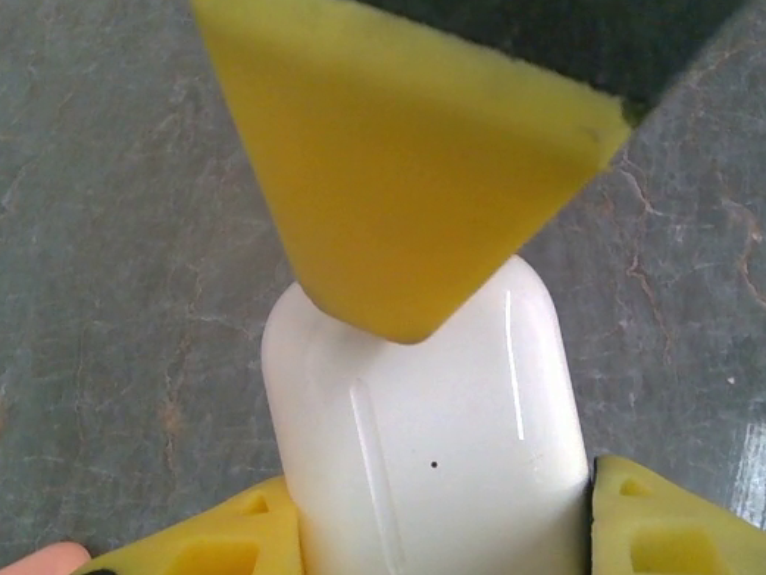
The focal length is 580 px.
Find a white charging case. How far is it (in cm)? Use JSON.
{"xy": [434, 456], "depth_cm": 7.5}
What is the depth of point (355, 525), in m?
0.074
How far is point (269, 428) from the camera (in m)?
0.313
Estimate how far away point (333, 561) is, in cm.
7.5
